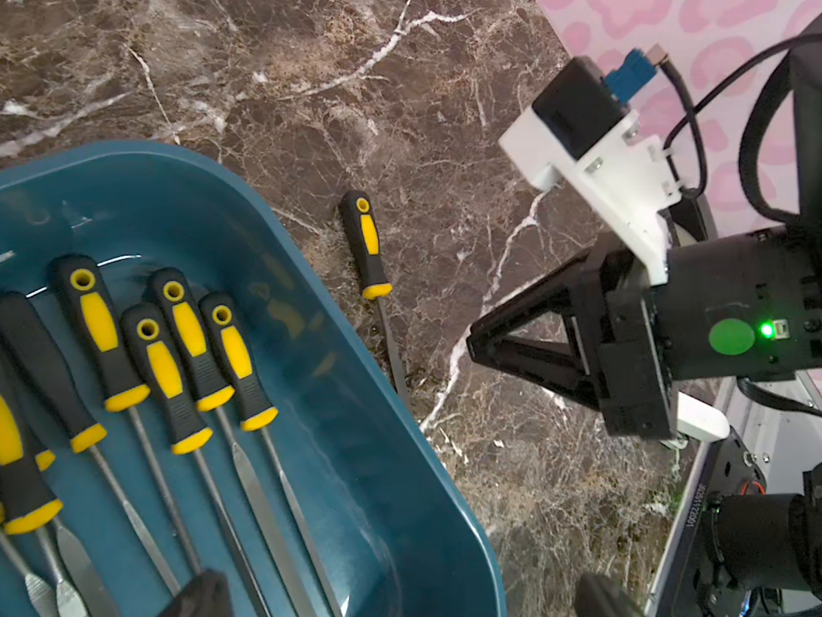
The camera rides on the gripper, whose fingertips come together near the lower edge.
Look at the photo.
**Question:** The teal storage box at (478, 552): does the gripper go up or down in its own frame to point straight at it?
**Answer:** Down.

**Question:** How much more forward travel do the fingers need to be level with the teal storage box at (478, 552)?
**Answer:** Approximately 3.3 in.

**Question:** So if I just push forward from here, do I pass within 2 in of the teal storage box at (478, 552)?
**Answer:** nope

